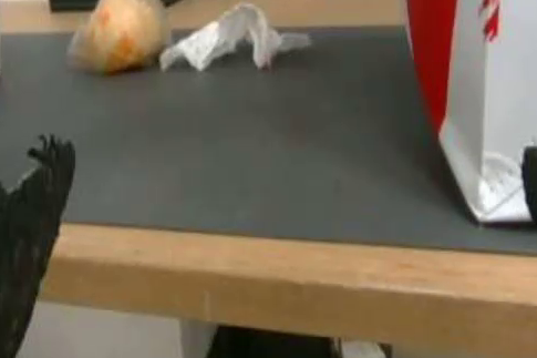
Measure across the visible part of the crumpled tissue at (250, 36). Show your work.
Physical size ≈ 12.5 cm
Endpoints: (180, 39), (307, 34)
Size in the image = √((307 − 180)² + (39 − 34)²) = 127 px
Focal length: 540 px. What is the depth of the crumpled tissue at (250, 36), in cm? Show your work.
Distance from the camera = focal length × physical size ÷ size in the image = 540 × 12.5 ÷ 127 = 53.1 cm
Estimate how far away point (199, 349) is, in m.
1.264
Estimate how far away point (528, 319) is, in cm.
21.6
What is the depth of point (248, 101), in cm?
43.4
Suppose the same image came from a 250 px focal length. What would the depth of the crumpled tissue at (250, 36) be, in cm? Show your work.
Distance from the camera = focal length × physical size ÷ size in the image = 250 × 12.5 ÷ 127 = 24.6 cm
